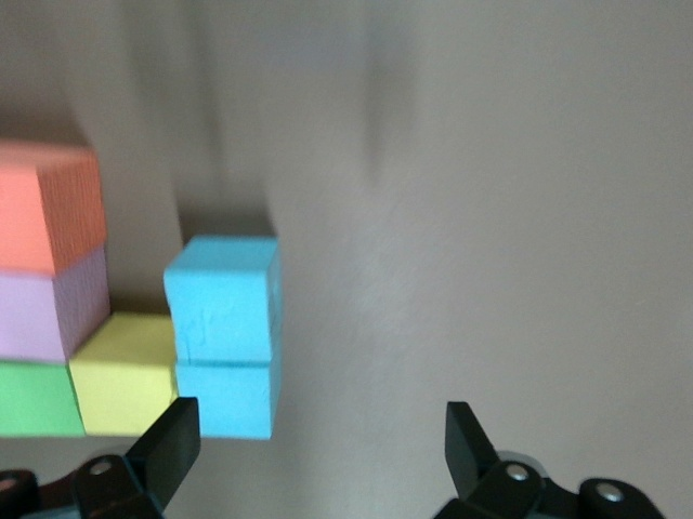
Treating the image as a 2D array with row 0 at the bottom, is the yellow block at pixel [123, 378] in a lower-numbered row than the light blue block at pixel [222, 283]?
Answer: Yes.
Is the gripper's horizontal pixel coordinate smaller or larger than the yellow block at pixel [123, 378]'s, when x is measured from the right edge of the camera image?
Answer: Smaller.
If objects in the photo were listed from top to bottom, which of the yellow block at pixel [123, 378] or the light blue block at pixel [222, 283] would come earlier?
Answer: The light blue block.
